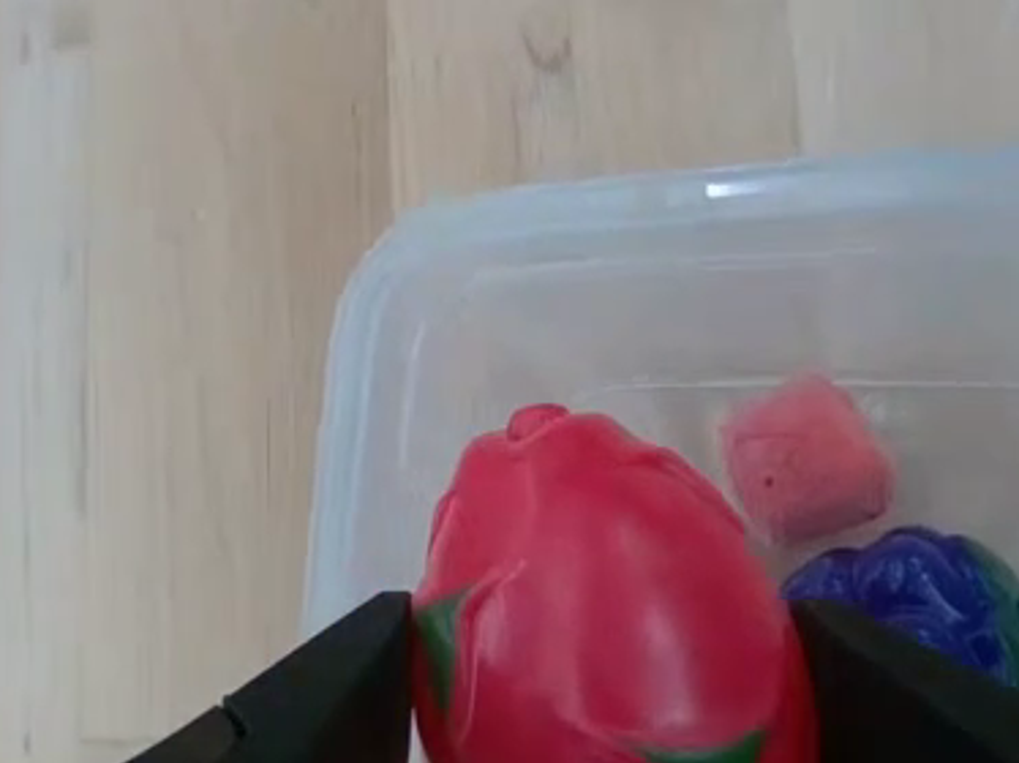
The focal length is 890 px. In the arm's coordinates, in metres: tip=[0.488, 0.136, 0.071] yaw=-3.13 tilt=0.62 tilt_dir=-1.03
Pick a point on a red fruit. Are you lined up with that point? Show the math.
Red fruit: pixel (608, 726)
Going straight down, the gripper lands at: (614, 642)
Offset right in the image ≈ 0.006 m
Offset up in the image ≈ -0.008 m
Image right, in the arm's axes = (cos(yaw), sin(yaw)) = (cos(-3.13), sin(-3.13)) = (-1.000, -0.012)
Image up, in the arm's axes = (-sin(yaw), cos(yaw)) = (0.012, -1.000)
Move = offset right × image right + offset up × image up = 0.006 × (-1.000, -0.012) + (-0.008) × (0.012, -1.000) = (-0.006, 0.008) m
New position = tip + move = (0.488, 0.136) + (-0.006, 0.008) = (0.482, 0.144) m
Length of the move = √((-0.006)² + 0.008²) = 0.010 m
Lined up (within 0.02 m)? 0.010 < 0.02, so yes
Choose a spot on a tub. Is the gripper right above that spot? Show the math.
Tub: pixel (475, 292)
Going straight down, the gripper lands at: (614, 642)
Offset right in the image ≈ -0.043 m
Offset up in the image ≈ 0.073 m
Image right, in the arm's axes = (cos(yaw), sin(yaw)) = (cos(-3.13), sin(-3.13)) = (-1.000, -0.012)
Image up, in the arm's axes = (-sin(yaw), cos(yaw)) = (0.012, -1.000)
Move = offset right × image right + offset up × image up = -0.043 × (-1.000, -0.012) + 0.073 × (0.012, -1.000) = (0.044, -0.072) m
New position = tip + move = (0.488, 0.136) + (0.044, -0.072) = (0.532, 0.064) m
Length of the move = √(0.044² + (-0.072)²) = 0.084 m
Lined up (within 0.02 m)? 0.084 ≥ 0.02, so no
